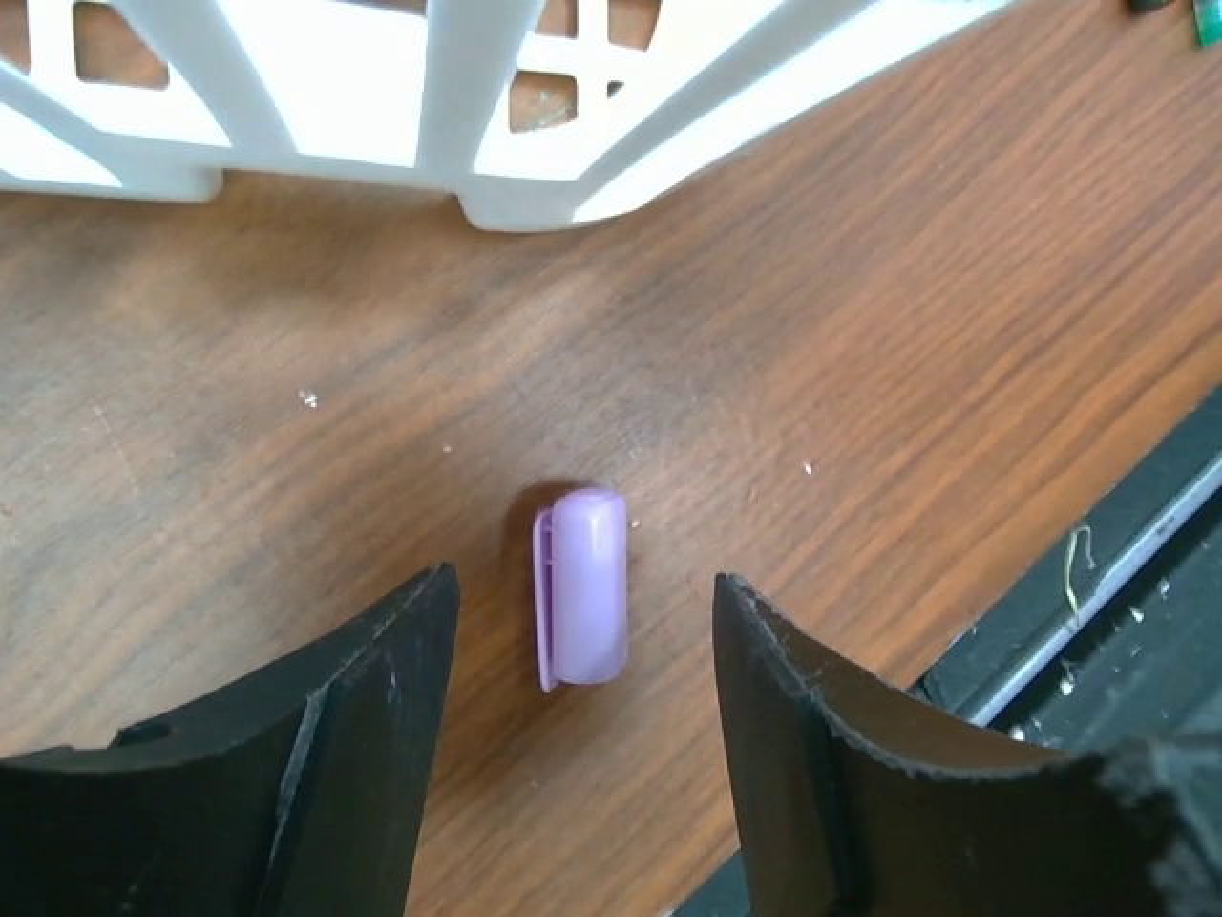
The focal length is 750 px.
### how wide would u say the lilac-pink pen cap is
0.020 meters

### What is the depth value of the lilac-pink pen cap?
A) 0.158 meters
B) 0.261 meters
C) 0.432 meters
A

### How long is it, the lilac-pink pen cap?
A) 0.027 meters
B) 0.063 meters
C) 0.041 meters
C

